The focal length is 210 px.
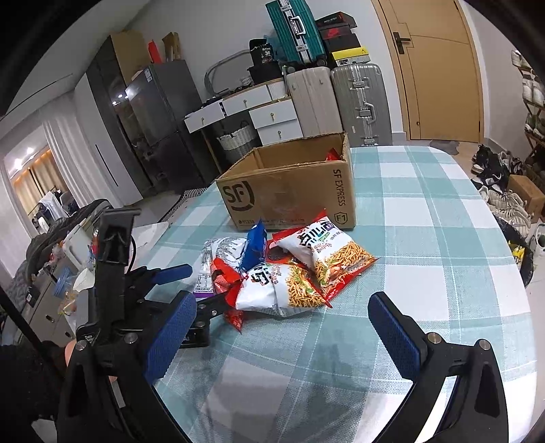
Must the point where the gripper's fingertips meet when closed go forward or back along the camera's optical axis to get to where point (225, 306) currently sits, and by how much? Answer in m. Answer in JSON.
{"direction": "forward", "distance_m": 0.080}

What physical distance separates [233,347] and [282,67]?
5.955 ft

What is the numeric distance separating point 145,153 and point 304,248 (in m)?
2.89

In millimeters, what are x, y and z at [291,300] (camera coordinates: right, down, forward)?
(9, 65, 205)

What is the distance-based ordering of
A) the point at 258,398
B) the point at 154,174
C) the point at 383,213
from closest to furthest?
the point at 258,398 → the point at 383,213 → the point at 154,174

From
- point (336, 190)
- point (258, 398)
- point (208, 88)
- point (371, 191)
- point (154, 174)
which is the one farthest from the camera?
point (154, 174)

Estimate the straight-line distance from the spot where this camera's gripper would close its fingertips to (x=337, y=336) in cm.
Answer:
12.0

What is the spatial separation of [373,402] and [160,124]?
2.55 meters

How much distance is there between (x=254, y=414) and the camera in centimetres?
15.7

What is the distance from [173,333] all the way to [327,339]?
174 millimetres

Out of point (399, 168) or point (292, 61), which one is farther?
point (292, 61)

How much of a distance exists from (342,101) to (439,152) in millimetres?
1128

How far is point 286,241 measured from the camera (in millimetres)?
261

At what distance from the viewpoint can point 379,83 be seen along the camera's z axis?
42.56 inches

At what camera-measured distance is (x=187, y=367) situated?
8.46 inches

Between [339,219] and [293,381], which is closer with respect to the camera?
[293,381]

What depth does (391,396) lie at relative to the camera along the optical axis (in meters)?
0.14

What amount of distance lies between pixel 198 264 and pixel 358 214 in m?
0.30

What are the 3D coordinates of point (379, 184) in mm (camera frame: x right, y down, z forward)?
(202, -107, 395)

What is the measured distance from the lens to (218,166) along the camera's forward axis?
6.851ft

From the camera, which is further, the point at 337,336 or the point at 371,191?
the point at 371,191

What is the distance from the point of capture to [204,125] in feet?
5.53

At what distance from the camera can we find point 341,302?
23.5cm

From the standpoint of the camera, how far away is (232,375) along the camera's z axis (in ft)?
0.65

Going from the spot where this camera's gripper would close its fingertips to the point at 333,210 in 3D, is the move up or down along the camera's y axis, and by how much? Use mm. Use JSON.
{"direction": "up", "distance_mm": 73}

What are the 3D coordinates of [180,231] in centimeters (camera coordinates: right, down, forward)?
(-24.4, -1.1, 45.7)

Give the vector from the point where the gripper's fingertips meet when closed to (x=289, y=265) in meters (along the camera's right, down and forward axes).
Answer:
(0.006, -0.004, 0.104)
